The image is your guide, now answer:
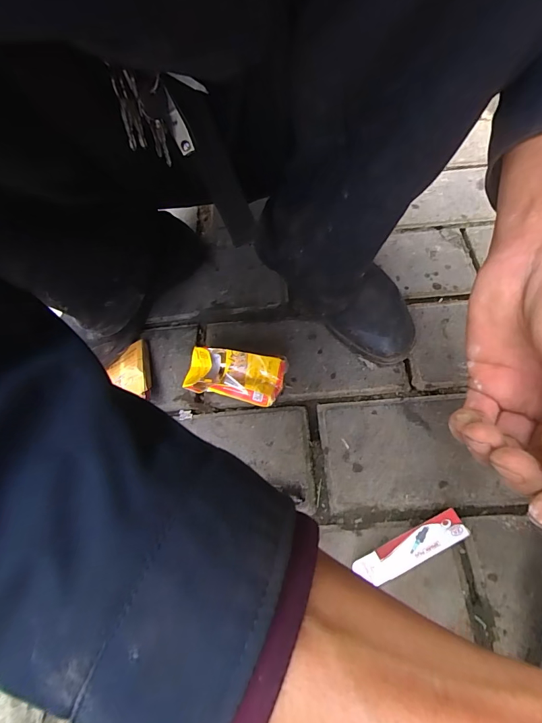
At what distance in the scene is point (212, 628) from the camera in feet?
0.29

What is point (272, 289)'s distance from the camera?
1.690 ft

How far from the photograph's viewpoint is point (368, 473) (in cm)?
39.4

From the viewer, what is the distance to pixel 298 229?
355mm

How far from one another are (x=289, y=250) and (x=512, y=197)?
20.5cm

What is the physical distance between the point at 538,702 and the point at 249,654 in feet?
0.21

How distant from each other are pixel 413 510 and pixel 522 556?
0.10m

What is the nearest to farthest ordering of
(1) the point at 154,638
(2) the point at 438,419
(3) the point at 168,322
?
(1) the point at 154,638, (2) the point at 438,419, (3) the point at 168,322

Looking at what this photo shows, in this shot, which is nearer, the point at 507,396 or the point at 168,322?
the point at 507,396

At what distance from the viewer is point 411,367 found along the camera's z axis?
44.8cm

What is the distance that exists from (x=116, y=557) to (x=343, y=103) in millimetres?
252

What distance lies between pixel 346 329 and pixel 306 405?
0.10m

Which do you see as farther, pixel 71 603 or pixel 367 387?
pixel 367 387

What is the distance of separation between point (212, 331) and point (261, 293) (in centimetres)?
8.5

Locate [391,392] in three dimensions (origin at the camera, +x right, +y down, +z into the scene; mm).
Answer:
(137, 35, 436)

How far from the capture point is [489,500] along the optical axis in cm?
37.3

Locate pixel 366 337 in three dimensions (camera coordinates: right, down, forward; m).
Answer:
(0.108, -0.027, 0.433)

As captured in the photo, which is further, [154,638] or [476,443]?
[476,443]

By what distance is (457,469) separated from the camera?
1.265ft

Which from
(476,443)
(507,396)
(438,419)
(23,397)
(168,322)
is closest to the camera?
(23,397)

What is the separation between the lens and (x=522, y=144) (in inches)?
9.09

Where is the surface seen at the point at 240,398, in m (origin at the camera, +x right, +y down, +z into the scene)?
(-0.035, 0.042, 0.436)

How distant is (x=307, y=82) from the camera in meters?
0.23
